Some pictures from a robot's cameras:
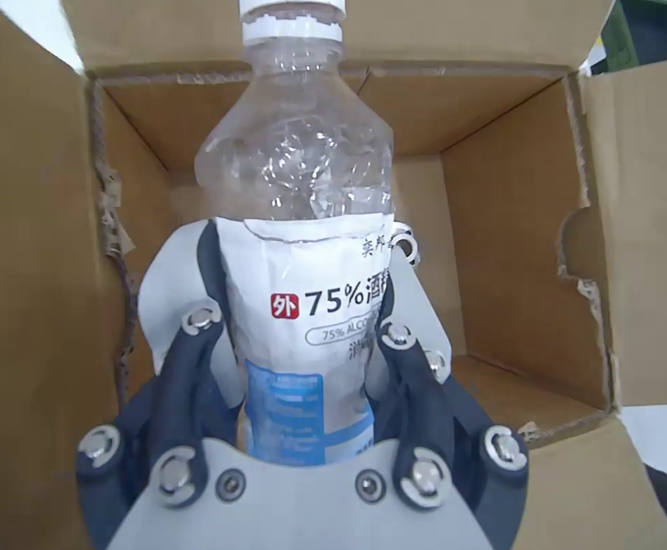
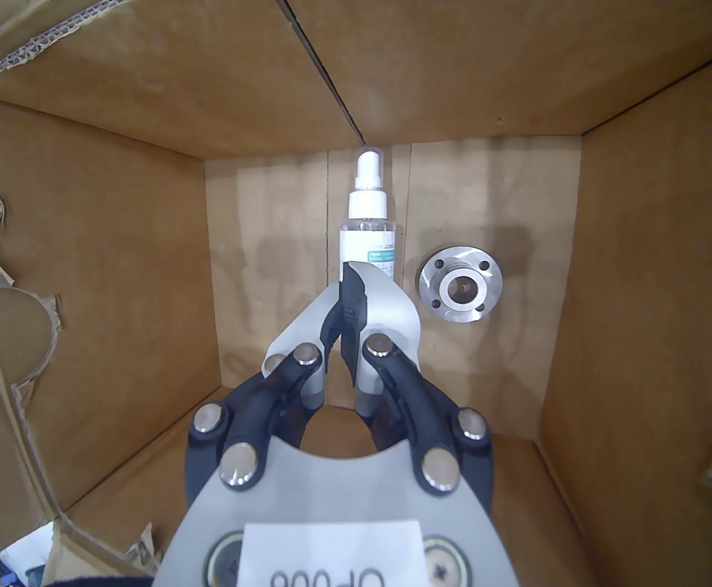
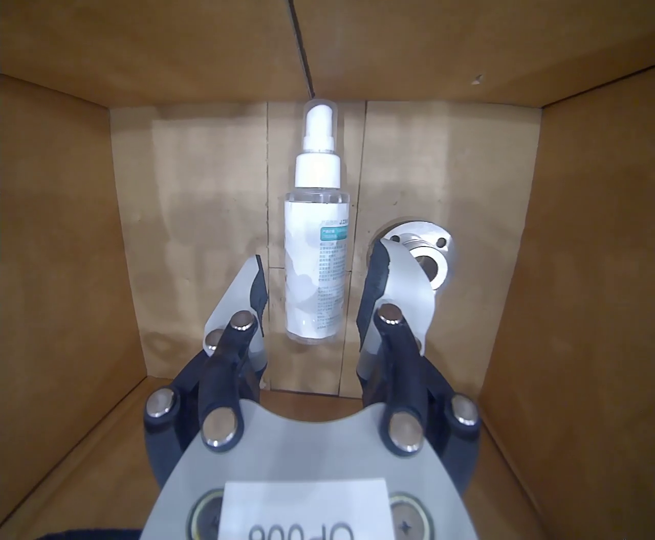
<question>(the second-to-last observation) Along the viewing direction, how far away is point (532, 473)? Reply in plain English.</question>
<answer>The camera is separated from point (532, 473) by 16.8 centimeters.</answer>
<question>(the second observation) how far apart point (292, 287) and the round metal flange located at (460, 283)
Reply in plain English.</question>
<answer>The distance separating point (292, 287) and the round metal flange located at (460, 283) is roughly 13.6 centimeters.</answer>
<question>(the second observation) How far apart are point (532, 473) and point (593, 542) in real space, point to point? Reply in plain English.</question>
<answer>The distance of point (532, 473) from point (593, 542) is about 5.2 centimeters.</answer>
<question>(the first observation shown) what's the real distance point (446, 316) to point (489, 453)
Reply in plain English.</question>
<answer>The real-world distance between point (446, 316) and point (489, 453) is approximately 30.8 centimeters.</answer>
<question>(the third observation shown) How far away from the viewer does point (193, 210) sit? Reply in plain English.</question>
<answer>Point (193, 210) appears at a camera distance of 17.5 centimeters.</answer>
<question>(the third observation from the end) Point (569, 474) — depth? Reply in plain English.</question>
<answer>The distance from the camera to point (569, 474) is 21.1 centimeters.</answer>
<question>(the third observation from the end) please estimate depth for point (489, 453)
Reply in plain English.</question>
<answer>Looking through the camera, point (489, 453) is about 7.1 centimeters away.</answer>
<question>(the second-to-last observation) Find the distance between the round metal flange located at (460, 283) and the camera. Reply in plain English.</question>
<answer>The z-distance from the camera to the round metal flange located at (460, 283) is 18.2 centimeters.</answer>
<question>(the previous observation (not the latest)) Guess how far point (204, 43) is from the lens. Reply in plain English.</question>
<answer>The camera's distance to point (204, 43) comes out to 8.9 centimeters.</answer>
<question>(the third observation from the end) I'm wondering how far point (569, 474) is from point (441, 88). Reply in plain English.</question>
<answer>Point (569, 474) lies at a distance from point (441, 88) of about 25.8 centimeters.</answer>
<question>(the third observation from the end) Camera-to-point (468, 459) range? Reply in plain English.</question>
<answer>The z-distance from the camera to point (468, 459) is 7.4 centimeters.</answer>
